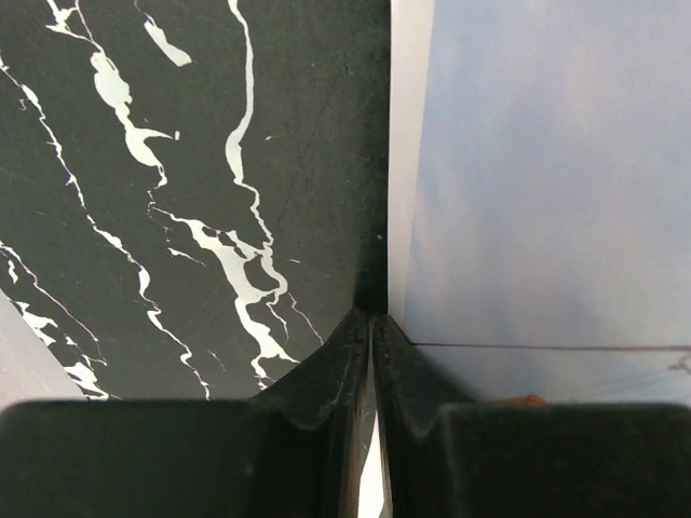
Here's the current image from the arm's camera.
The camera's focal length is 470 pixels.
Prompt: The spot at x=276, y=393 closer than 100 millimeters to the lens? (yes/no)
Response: Yes.

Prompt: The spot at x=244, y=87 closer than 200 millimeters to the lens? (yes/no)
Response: Yes.

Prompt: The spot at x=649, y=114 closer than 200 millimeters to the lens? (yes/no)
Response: Yes.

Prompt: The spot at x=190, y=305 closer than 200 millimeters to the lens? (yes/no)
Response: Yes.

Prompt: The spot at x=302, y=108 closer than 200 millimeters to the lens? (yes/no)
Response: Yes.

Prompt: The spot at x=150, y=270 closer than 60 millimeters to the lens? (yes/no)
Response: No.

